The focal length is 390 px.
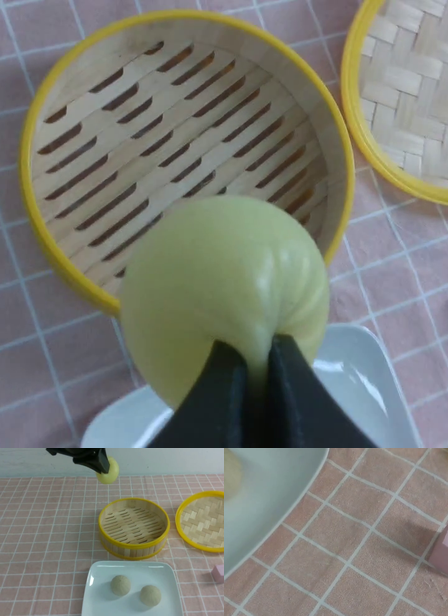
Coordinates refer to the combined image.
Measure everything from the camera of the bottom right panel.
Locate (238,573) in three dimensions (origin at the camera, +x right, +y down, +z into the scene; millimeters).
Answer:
(-78, 33, 309)

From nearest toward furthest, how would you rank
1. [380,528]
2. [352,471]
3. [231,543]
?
[231,543]
[380,528]
[352,471]

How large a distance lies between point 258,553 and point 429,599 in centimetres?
14.3

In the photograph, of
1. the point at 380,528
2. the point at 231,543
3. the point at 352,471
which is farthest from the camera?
the point at 352,471

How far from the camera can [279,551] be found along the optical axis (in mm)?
324

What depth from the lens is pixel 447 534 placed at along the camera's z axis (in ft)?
1.010

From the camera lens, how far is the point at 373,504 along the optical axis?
1.173 feet

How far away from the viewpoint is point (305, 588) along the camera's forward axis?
0.309m

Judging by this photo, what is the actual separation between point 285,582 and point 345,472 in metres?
0.125

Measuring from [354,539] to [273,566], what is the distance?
2.87 inches

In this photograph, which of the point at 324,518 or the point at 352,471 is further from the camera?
the point at 352,471

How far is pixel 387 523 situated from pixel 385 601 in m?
0.073

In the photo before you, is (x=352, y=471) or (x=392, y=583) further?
(x=352, y=471)

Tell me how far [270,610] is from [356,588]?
0.233ft

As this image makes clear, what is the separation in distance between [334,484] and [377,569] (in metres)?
0.092

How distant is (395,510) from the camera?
35.7 centimetres

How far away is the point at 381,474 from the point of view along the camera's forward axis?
375 millimetres

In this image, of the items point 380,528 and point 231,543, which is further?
point 380,528

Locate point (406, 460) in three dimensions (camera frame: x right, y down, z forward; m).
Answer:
(0.067, -0.068, 0.387)

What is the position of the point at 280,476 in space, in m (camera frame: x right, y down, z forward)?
(-0.050, -0.050, 0.357)

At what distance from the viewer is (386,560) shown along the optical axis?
331 millimetres

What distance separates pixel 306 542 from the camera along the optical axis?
1.087 ft

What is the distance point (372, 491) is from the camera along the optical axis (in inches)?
14.38
